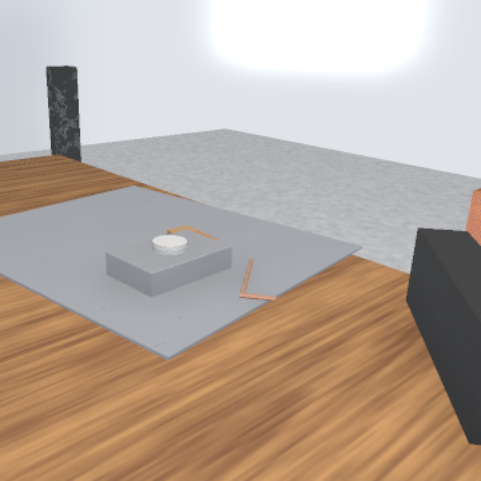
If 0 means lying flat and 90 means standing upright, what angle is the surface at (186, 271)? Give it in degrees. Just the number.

90

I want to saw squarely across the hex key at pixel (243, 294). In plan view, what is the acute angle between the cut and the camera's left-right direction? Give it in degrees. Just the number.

6

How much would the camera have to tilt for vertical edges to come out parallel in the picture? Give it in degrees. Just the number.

20

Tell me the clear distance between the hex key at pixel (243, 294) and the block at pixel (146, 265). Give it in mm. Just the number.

14

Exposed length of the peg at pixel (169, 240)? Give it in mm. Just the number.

7

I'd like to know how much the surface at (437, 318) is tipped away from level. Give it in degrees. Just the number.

90

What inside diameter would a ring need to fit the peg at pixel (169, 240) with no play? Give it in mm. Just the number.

30

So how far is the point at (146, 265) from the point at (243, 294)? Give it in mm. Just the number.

80

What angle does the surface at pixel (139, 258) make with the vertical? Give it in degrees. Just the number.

89

